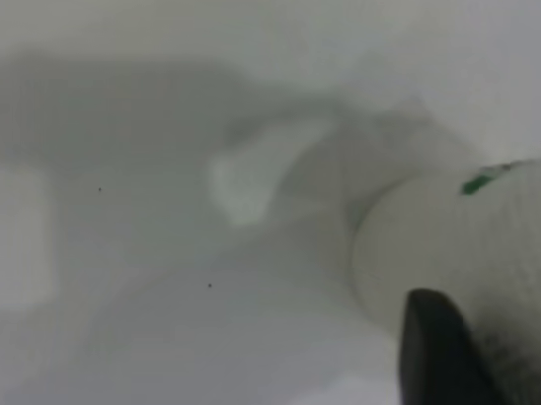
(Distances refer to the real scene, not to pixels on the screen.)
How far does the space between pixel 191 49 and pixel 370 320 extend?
117 mm

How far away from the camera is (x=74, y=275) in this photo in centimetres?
20.0

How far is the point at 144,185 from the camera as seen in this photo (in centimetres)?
20.3

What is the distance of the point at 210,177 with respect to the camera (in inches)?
8.20

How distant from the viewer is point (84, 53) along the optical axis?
0.638 ft

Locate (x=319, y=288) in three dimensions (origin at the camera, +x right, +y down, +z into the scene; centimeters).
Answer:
(1.8, 3.1, 22.1)

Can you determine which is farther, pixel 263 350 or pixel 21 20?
pixel 263 350

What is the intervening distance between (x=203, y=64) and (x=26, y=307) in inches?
3.90

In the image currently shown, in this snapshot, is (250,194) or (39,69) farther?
(250,194)

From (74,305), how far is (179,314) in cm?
3.5

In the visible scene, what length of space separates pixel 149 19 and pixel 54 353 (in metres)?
0.12

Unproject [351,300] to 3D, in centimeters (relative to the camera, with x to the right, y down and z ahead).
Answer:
(3.0, 3.6, 22.4)

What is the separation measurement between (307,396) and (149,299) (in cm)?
6.9

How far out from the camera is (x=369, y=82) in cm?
21.7

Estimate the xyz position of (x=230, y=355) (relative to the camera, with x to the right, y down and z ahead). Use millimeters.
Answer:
(-14, 54, 215)

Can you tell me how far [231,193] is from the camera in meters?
0.21

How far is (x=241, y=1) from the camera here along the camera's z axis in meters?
0.21

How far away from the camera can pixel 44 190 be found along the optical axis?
0.640ft

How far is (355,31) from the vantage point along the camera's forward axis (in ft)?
0.71

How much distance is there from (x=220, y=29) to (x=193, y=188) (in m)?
0.06
